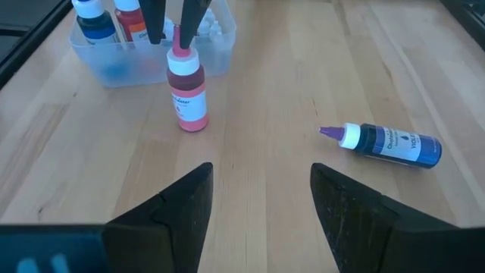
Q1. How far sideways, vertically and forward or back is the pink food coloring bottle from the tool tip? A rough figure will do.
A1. Left: 61 mm, up: 29 mm, forward: 128 mm

